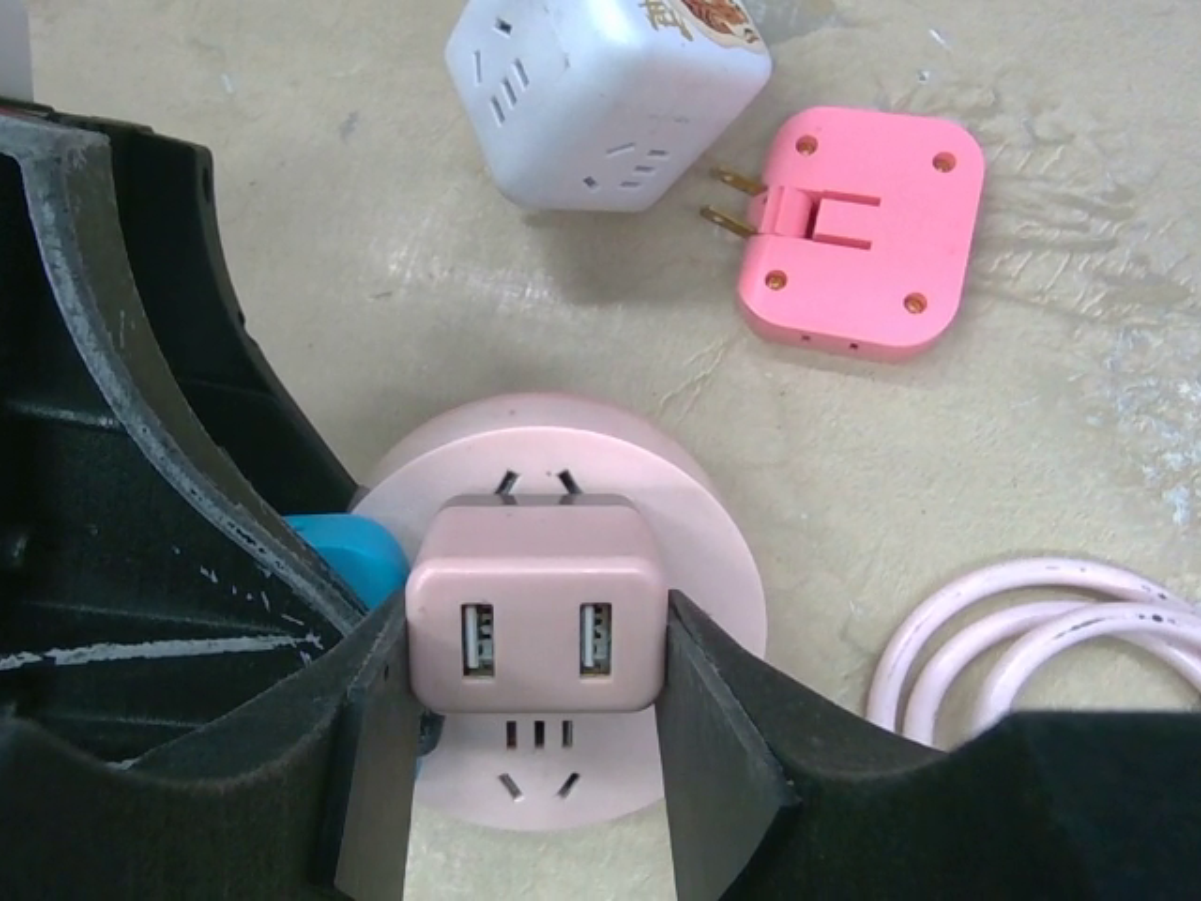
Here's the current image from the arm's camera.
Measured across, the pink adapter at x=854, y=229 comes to 5.7 cm.
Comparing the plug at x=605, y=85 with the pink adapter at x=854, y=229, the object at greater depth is the pink adapter.
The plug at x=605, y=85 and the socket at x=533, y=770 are 15.0 cm apart.
